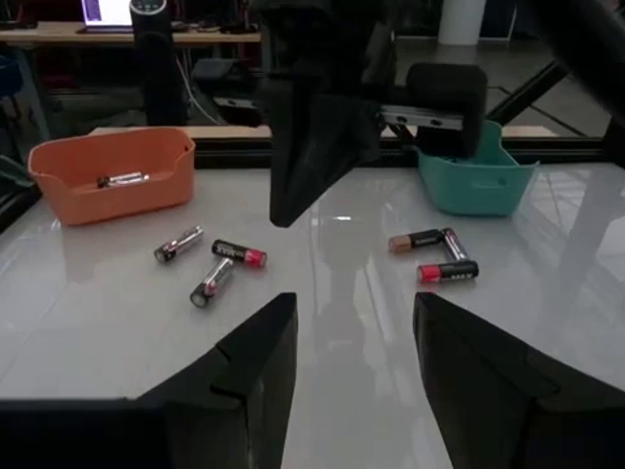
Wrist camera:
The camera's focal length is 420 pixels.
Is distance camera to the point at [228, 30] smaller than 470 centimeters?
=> Yes.
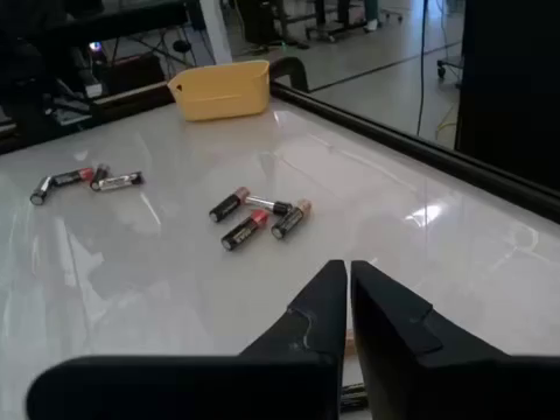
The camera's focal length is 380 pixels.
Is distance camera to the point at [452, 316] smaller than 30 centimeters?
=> Yes.
